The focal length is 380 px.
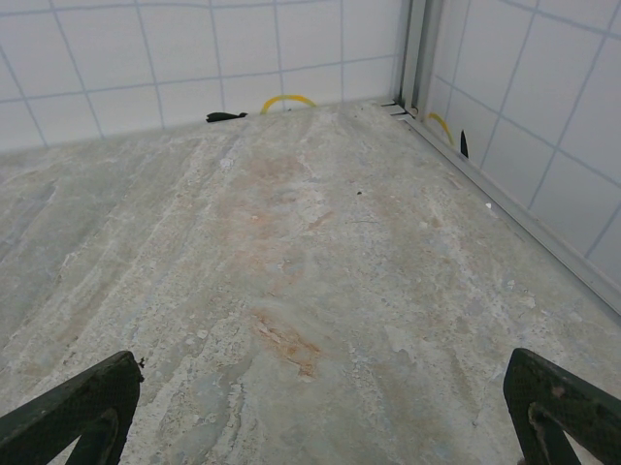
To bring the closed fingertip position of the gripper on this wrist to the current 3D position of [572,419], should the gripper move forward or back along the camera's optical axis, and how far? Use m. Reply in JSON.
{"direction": "back", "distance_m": 0.025}

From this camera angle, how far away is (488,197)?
340mm

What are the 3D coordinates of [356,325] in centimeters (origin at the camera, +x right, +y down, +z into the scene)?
(2.5, 5.3, 21.9)

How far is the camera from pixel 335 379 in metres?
0.20

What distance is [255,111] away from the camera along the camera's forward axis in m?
0.48

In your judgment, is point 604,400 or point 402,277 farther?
point 402,277

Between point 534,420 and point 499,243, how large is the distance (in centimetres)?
20.7

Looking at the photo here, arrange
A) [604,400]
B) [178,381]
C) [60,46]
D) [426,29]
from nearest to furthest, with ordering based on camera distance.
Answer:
[604,400] → [178,381] → [60,46] → [426,29]

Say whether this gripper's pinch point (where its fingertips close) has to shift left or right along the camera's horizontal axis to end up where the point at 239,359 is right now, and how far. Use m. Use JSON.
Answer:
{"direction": "left", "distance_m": 0.042}

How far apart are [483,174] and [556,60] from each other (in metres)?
0.14

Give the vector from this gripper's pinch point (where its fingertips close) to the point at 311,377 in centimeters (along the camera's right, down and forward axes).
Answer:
(-0.3, 4.0, 10.1)

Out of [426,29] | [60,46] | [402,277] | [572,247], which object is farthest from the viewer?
[426,29]

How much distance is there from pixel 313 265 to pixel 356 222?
0.06 meters

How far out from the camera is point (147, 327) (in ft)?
0.72

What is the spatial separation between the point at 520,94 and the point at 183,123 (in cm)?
37.0

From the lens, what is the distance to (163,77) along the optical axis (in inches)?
16.76

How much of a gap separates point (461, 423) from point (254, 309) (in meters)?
0.12

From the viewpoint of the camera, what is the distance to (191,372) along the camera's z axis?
7.83 inches

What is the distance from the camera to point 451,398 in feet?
0.61

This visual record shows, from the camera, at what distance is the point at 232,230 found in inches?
11.23

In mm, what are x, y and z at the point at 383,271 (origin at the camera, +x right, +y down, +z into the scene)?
(46, 25, 250)

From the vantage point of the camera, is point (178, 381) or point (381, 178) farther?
point (381, 178)

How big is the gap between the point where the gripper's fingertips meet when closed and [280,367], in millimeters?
113

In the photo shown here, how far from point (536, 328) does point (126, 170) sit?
1.159 feet

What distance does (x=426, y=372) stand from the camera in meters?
0.20

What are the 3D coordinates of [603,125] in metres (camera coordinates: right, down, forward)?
(0.216, -0.081, 0.280)

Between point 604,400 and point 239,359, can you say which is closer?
point 604,400
